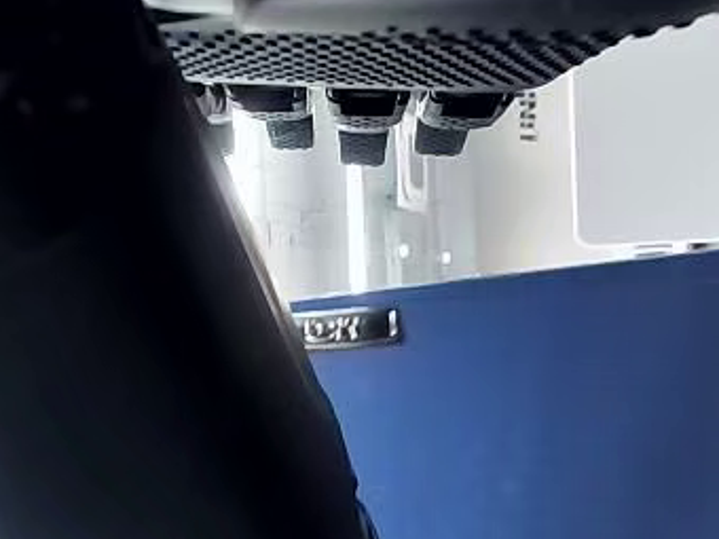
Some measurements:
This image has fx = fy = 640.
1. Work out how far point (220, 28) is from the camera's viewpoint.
Maybe 2.6 in.
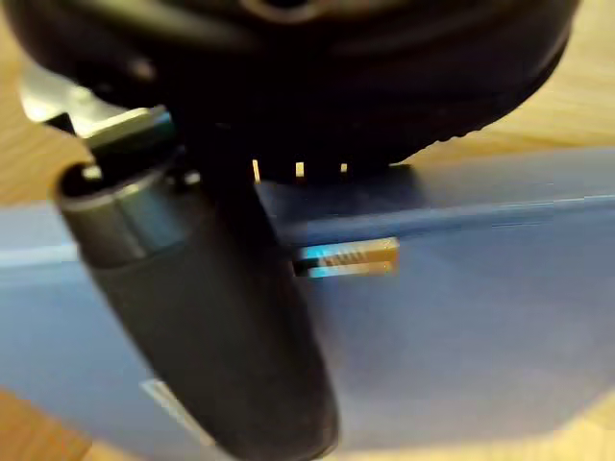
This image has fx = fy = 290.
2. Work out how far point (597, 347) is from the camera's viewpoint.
Maybe 4.8 in.
